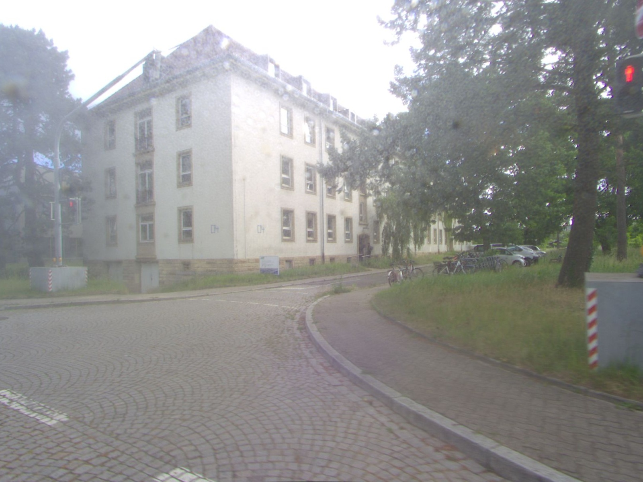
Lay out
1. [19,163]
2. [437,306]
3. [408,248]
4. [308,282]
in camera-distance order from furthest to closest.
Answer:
1. [408,248]
2. [19,163]
3. [308,282]
4. [437,306]

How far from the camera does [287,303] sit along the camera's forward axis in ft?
38.6

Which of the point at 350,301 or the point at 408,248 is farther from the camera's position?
the point at 408,248

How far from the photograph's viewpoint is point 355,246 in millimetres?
35672

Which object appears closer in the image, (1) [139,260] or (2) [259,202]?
(2) [259,202]

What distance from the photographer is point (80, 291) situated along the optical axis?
1452 cm

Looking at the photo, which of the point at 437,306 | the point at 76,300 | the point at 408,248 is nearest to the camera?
the point at 437,306

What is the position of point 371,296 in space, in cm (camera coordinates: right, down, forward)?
(158, 169, 1259)

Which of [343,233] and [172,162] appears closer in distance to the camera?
[172,162]

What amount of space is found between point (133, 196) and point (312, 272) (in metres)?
14.4

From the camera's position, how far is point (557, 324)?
641 cm

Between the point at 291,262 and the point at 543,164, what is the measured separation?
53.1ft

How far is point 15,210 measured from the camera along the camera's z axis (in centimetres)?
2350

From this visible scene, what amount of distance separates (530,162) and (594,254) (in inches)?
454

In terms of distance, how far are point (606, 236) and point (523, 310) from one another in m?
37.6

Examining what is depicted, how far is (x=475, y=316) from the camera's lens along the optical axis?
273 inches

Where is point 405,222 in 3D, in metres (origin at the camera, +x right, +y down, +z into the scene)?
(7.69, -1.65, 36.47)

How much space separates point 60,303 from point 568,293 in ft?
49.9

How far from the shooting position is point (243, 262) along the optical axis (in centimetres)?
2323

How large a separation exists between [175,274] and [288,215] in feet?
28.2

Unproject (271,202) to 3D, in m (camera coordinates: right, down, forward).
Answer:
(-3.27, -2.40, 25.62)

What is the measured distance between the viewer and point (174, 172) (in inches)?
1007

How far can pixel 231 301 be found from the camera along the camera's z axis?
39.3ft
